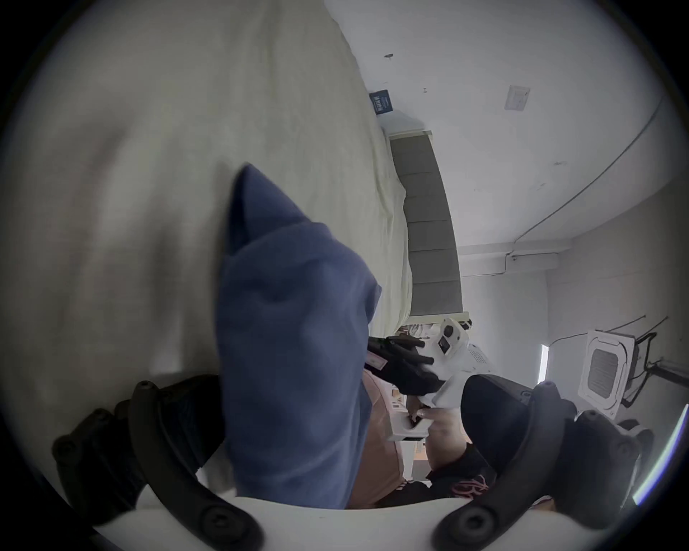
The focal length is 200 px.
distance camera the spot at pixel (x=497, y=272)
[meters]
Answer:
~3.797 meters
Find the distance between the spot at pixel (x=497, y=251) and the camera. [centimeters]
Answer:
~352.3 centimeters
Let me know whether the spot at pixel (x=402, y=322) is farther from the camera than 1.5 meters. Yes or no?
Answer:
no
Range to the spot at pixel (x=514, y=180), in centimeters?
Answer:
~155.3 centimeters
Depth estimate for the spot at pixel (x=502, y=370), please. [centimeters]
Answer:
~343.4 centimeters
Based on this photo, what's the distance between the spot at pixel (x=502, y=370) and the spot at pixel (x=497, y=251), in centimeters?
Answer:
~271.5 centimeters
